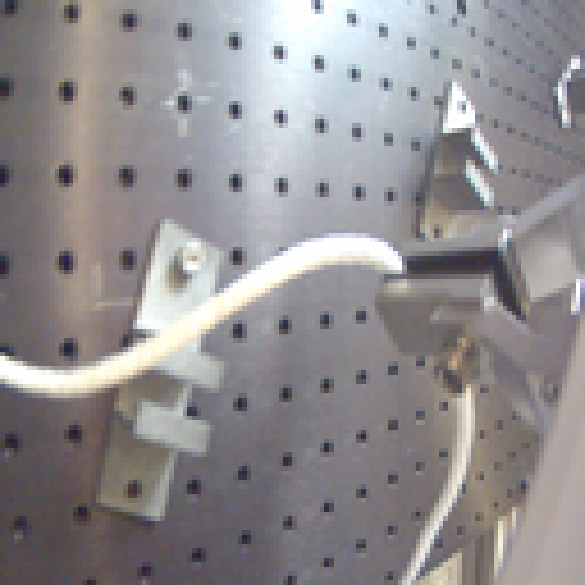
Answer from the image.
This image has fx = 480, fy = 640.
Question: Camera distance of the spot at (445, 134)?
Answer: Close to 290 mm.

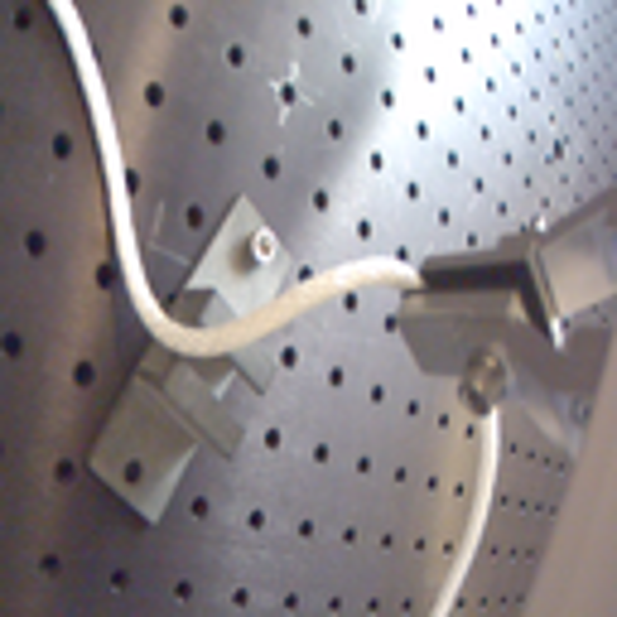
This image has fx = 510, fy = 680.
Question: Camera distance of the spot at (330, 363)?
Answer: Close to 209 mm.

